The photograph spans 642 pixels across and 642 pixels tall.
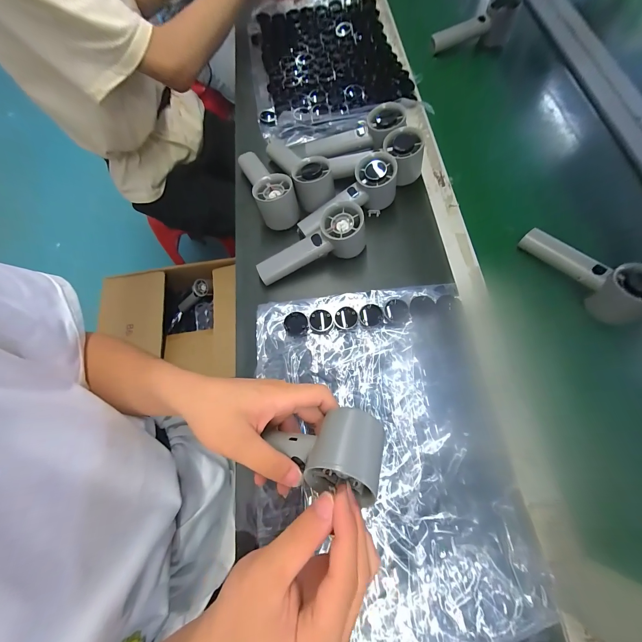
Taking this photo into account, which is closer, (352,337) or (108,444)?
(108,444)

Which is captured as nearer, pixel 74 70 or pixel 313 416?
pixel 313 416

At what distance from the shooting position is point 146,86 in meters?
0.54

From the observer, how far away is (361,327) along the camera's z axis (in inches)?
13.51

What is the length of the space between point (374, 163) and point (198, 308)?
30.44 inches

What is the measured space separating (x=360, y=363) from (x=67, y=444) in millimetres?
276

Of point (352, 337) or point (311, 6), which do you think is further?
point (311, 6)

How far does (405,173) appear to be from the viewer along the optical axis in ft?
1.37

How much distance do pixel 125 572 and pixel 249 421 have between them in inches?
6.59

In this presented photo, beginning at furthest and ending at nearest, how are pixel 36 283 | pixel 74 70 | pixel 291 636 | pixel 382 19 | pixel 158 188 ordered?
1. pixel 158 188
2. pixel 382 19
3. pixel 74 70
4. pixel 36 283
5. pixel 291 636

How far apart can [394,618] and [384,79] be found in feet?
2.51

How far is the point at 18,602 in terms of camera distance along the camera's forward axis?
171 millimetres

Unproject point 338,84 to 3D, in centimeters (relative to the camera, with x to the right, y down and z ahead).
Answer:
(3.2, -43.4, 50.8)

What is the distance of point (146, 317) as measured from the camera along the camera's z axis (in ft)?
3.08

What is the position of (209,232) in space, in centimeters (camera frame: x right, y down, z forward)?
(-32.3, -25.8, 80.5)

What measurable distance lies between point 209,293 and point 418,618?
90.8 centimetres

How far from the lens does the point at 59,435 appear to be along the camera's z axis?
8.37 inches

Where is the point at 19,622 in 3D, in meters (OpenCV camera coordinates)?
(-0.185, 0.184, 0.170)

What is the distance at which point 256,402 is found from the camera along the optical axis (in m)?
0.23

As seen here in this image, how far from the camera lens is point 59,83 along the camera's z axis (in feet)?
1.56

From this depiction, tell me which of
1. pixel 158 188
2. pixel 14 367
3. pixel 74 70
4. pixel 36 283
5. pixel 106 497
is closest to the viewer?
pixel 14 367

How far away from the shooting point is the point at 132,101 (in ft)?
1.87

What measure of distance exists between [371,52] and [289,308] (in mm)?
567
